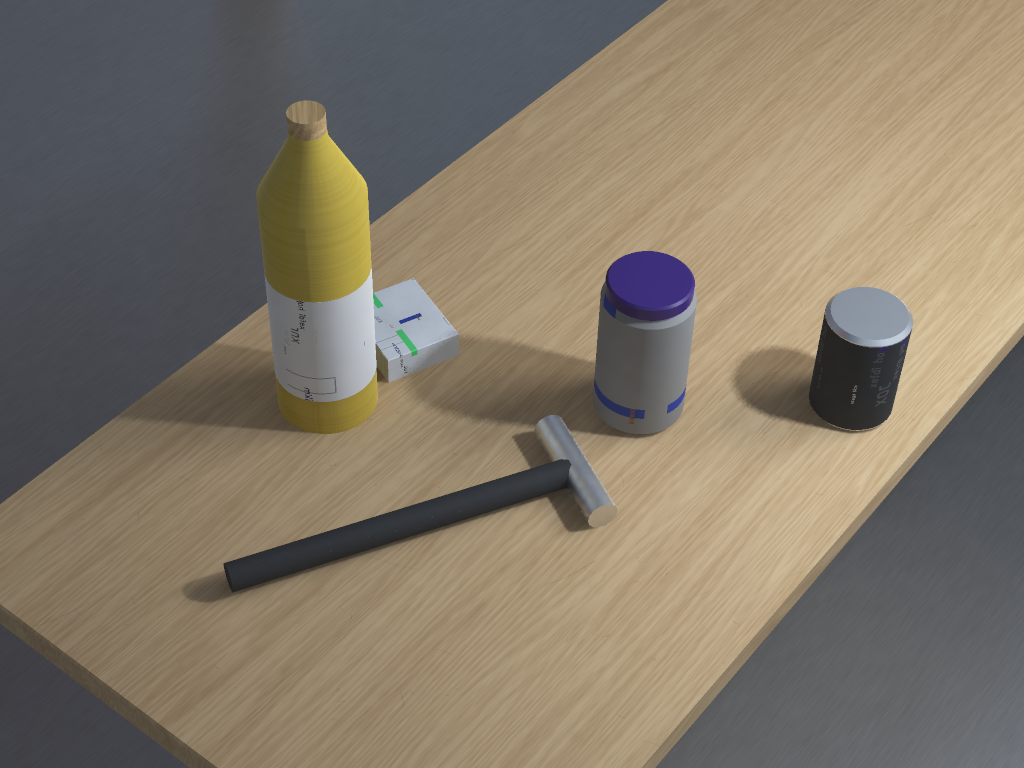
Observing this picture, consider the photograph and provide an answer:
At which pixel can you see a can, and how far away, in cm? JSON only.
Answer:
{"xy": [860, 358], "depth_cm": 149.2}

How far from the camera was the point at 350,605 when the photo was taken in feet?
4.635

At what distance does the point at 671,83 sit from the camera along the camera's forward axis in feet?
6.290

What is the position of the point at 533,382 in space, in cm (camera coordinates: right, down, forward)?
(1.9, -0.1, 159.3)

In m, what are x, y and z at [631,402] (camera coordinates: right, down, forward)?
(0.102, 0.016, 1.516)

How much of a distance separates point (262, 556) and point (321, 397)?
0.535 ft

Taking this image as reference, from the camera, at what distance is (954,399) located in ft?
5.210

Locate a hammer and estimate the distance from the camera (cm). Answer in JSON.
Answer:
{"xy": [440, 512], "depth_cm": 145.3}

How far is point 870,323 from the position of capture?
1.494 m

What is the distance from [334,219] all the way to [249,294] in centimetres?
141.9

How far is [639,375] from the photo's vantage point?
1492 millimetres

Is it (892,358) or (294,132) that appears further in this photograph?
(892,358)

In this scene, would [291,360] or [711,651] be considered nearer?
[711,651]

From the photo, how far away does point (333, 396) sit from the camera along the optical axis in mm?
1512

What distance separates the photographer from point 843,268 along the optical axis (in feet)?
5.609

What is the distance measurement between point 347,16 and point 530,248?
172.3 cm

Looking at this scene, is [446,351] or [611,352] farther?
[446,351]

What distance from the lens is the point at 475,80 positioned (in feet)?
10.448

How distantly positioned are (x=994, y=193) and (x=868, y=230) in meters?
0.149
